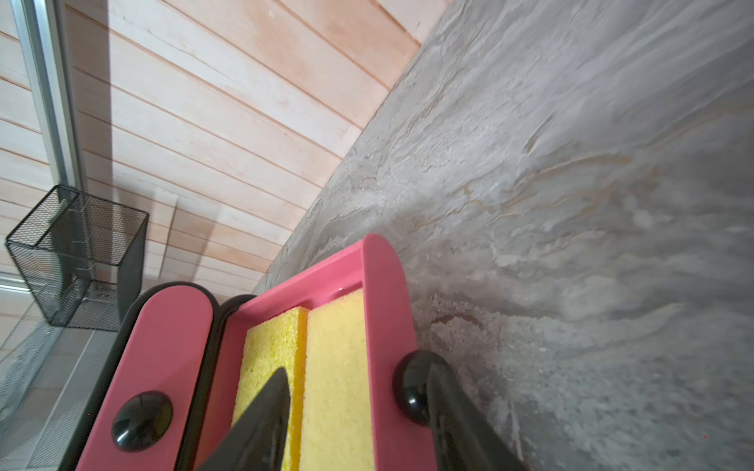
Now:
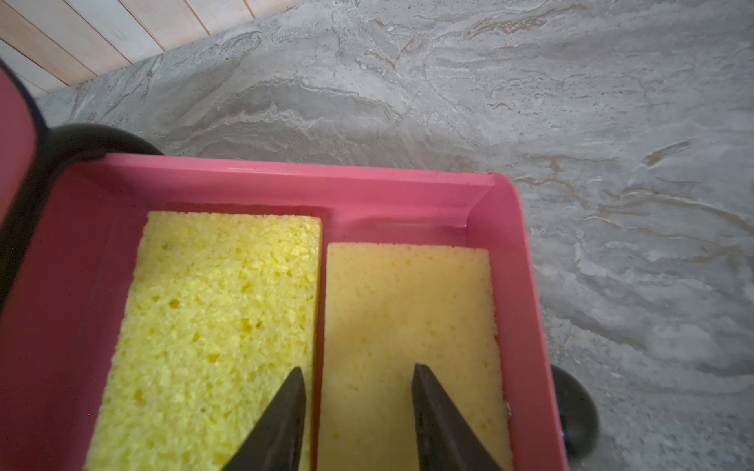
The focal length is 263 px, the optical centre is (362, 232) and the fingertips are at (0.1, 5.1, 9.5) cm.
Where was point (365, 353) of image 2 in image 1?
[321, 370]
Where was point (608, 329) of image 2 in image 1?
[528, 307]
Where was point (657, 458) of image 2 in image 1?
[596, 425]
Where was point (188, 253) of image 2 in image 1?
[256, 345]
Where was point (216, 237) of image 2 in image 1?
[264, 333]
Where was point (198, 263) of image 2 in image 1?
[259, 348]
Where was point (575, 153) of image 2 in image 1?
[477, 173]
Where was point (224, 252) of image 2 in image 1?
[266, 339]
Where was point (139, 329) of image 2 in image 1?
[241, 386]
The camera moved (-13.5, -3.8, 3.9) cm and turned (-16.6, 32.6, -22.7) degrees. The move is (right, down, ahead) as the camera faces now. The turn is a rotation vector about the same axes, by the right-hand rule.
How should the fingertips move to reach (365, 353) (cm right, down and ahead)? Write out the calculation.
Same point in image 1: (321, 370)
Lens distortion: small
Corrected for the turn = (321, 370) rotated by (16.6, -32.6, 22.7) degrees = (94, 248)
Disparity in x = 94 − 365 = -271 px
Pixels from centre = 94 − 362 = -268 px
Depth = (focal length × move right − pixels from centre × move ahead) / disparity = (263 × (-13.5) − (-268) × 3.9) / (-271) = (-3550.5 − (-1045.2)) / (-271) = -2505.3 / (-271) = 9.2 cm
Right of the camera ≈ 0.1 cm
Down from the camera ≈ 4.0 cm
Offset = (right, down, depth) − fingertips = (0.1, 4.0, 9.2) − (0.1, 5.1, 9.5) = (0.0, -1.1, -0.3) cm
Would the fingertips close on that exact spot? maybe
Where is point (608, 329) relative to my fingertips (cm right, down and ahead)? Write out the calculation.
Same point in image 1: (528, 307)
Lens distortion: small
Corrected for the turn = (528, 307) rotated by (16.6, -32.6, 22.7) degrees = (340, 245)
Disparity in x = 340 − 608 = -268 px
Pixels from centre = 340 − 362 = -22 px
Depth = (focal length × move right − pixels from centre × move ahead) / disparity = (263 × (-13.5) − (-22) × 3.9) / (-268) = (-3550.5 − (-85.8)) / (-268) = -3464.7 / (-268) = 12.9 cm
Right of the camera ≈ 12.2 cm
Down from the camera ≈ 4.4 cm
Offset = (right, down, depth) − fingertips = (12.2, 4.4, 12.9) − (0.1, 5.1, 9.5) = (12.1, -0.7, 3.4) cm
Would the fingertips close on that exact spot? no
